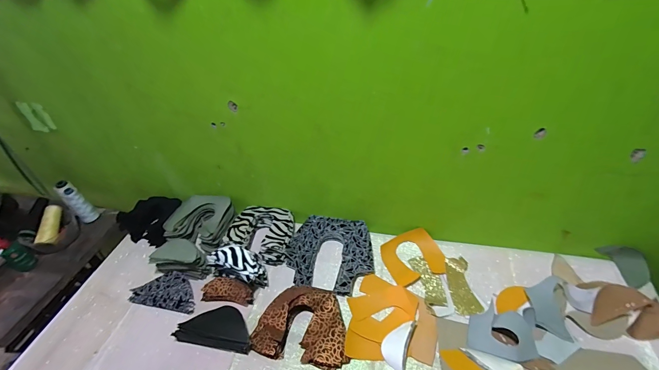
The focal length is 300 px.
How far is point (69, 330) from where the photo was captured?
2.087ft

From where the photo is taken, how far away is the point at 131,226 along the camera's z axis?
0.82 m

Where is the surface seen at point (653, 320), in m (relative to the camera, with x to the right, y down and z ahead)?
(0.574, 0.241, 0.554)

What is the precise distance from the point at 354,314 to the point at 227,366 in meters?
0.26

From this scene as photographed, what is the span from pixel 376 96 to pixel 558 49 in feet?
0.86

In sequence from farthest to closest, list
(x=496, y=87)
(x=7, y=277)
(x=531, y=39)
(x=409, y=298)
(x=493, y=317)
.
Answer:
(x=7, y=277)
(x=409, y=298)
(x=493, y=317)
(x=496, y=87)
(x=531, y=39)

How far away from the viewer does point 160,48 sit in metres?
0.57

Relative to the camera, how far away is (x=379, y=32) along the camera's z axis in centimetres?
47.2

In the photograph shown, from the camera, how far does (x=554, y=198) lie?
0.60 metres

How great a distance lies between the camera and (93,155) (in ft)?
2.81

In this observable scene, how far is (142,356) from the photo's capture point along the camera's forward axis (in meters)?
0.59

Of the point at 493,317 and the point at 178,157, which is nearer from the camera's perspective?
the point at 493,317

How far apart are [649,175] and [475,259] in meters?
0.33

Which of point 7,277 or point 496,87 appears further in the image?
point 7,277

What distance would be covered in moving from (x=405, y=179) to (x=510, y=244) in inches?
11.70

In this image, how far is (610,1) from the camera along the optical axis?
38.4cm

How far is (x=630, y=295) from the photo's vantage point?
57.2cm

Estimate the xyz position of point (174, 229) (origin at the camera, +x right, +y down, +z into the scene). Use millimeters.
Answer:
(-390, 112, 758)

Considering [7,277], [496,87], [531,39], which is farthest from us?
[7,277]

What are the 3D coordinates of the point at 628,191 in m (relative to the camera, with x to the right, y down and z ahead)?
(0.541, 0.012, 0.564)

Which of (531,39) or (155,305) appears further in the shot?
(155,305)

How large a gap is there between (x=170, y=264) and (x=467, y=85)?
2.276 feet

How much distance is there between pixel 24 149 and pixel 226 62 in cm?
82.8
